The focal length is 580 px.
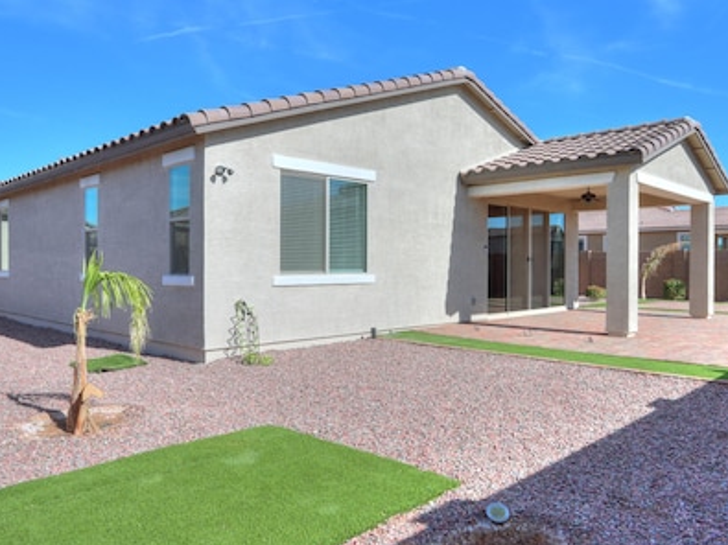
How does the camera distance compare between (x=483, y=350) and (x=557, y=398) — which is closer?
(x=557, y=398)

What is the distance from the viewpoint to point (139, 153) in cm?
1048

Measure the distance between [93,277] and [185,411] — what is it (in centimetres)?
180

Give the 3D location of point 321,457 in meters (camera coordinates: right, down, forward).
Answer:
(-0.36, 1.58, 4.94)

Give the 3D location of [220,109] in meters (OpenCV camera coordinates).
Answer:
(-2.22, -2.53, 9.03)

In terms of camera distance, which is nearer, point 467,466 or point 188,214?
point 467,466

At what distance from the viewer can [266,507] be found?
393 centimetres

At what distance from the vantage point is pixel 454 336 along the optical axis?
465 inches

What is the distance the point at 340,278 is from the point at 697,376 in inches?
242

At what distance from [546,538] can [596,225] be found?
111 ft

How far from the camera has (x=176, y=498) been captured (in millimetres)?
4090

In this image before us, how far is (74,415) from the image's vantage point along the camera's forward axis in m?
5.70

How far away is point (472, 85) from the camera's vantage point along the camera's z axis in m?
13.4

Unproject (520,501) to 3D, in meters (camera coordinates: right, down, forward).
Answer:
(1.09, 1.59, 4.00)

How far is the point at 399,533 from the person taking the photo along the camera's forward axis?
3.56 metres

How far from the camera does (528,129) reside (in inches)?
604

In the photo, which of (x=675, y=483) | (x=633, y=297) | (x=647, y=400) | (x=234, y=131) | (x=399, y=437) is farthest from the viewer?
(x=633, y=297)

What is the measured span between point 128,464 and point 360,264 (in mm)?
7246

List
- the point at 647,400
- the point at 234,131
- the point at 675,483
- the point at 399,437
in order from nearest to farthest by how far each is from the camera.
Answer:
1. the point at 675,483
2. the point at 399,437
3. the point at 647,400
4. the point at 234,131

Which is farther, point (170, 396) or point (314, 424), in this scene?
point (170, 396)

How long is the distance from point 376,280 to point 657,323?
24.8 feet

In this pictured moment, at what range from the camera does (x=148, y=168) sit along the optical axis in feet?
34.5

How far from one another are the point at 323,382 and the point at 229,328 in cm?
239
